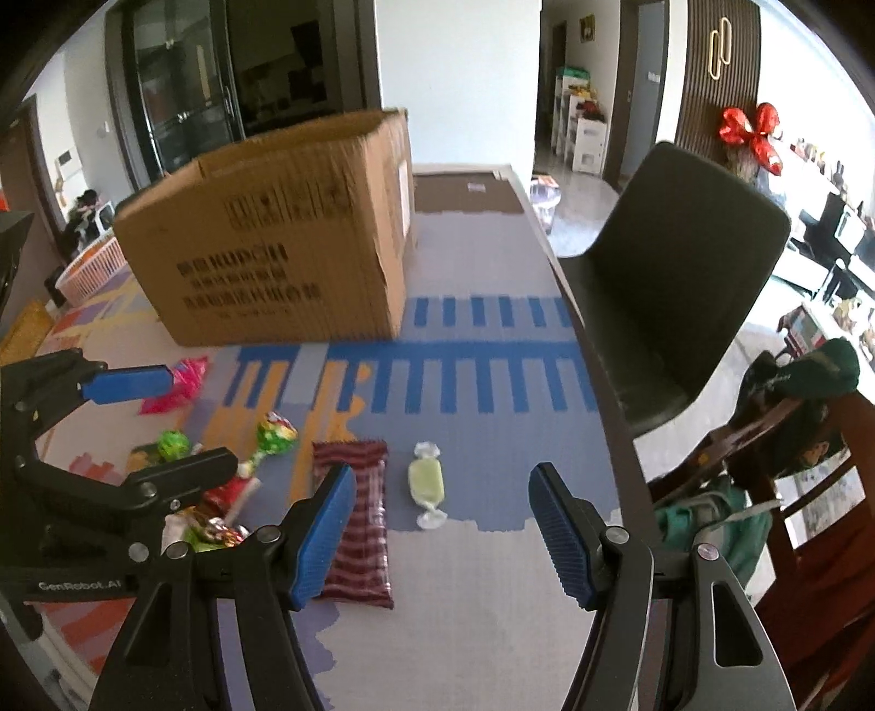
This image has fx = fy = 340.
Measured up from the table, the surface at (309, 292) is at 5.3 cm.
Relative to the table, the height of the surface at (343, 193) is 12.1 cm.
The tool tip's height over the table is 5.6 cm.
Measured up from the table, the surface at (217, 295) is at 5.9 cm.
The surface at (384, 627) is 0.0 cm above the table.
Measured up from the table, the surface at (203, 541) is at 1.6 cm.
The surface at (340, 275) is 6.6 cm above the table.
